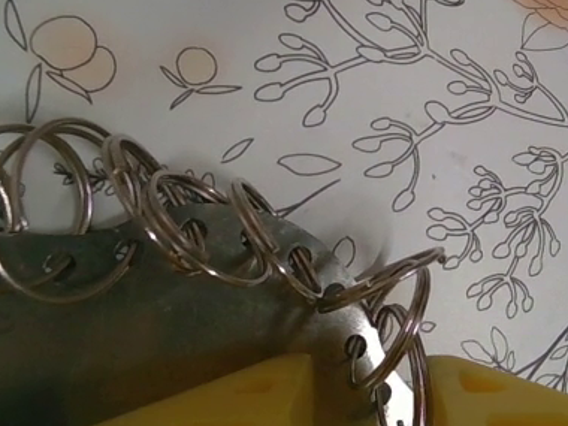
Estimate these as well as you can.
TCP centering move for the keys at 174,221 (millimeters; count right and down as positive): (-31, -25)
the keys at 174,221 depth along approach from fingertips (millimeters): 8
